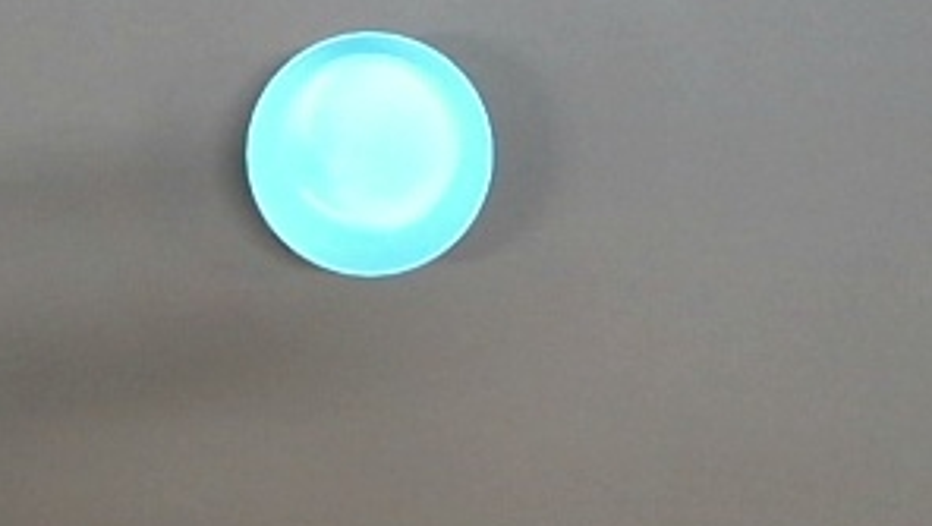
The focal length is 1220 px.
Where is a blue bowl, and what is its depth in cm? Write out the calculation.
Pixel: (373, 137)
Edge pixels: (247, 154), (492, 154)
Apparent size = 492 − 247 = 245 px
Real size ≈ 12.3 cm
Distance = focal length × real size / apparent size = 1220 × 12.3 / 245 = 61.2 cm
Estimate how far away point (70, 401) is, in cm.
66.5
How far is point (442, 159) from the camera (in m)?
0.62
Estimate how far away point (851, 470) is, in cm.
65.6
